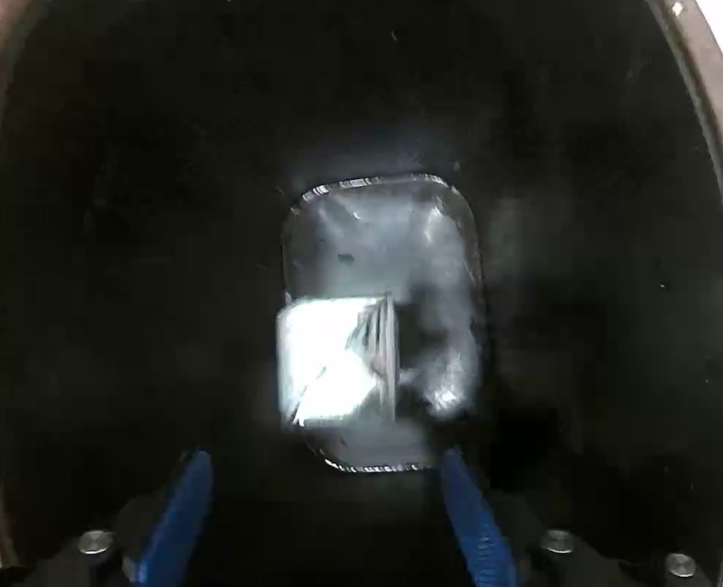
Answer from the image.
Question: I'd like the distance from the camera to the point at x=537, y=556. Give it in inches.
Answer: 2.8 in.

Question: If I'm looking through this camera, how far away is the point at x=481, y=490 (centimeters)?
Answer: 9.5 cm.

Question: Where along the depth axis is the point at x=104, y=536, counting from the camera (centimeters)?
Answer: 6.8 cm.

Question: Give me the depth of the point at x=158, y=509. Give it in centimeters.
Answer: 8.3 cm.

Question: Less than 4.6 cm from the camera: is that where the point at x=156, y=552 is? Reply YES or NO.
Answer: NO.

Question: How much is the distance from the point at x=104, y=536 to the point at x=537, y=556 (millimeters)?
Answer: 86 mm.

